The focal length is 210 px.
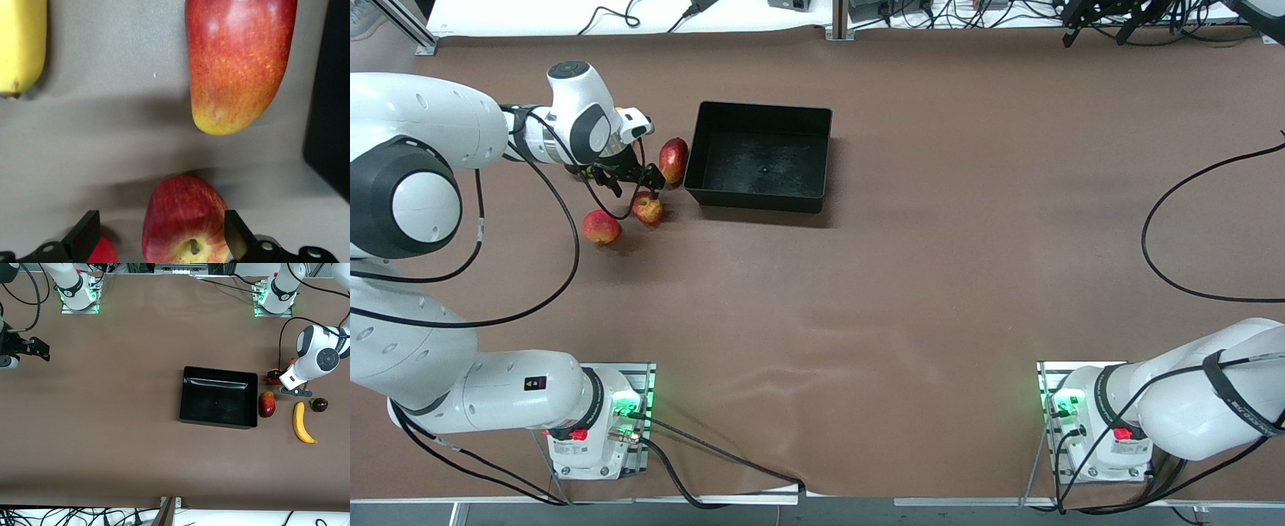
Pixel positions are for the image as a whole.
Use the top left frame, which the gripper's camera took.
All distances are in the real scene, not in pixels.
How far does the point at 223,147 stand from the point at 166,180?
0.057 metres

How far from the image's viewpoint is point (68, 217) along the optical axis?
203 mm

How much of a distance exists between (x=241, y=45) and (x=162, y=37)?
70mm

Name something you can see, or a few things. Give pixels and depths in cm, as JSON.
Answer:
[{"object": "mango", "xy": [238, 62], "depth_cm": 11.2}, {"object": "apple", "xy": [186, 227], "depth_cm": 13.9}]

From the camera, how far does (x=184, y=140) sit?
18.2cm

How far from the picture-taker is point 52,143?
0.589 ft

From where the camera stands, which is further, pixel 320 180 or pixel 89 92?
pixel 320 180

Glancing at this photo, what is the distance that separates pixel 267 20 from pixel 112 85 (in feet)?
0.377

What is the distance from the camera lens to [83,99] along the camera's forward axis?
169 mm

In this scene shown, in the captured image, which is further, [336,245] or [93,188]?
[336,245]

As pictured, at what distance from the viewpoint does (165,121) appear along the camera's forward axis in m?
0.177

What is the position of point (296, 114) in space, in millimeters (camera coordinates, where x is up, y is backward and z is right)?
(16, -180, 102)

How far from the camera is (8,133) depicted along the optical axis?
176mm

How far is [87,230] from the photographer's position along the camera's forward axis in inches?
5.10

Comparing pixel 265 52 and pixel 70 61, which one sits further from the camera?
pixel 70 61

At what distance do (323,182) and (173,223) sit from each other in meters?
0.155

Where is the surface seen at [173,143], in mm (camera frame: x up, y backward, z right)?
(-9, -183, -3)

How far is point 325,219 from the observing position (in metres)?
0.213
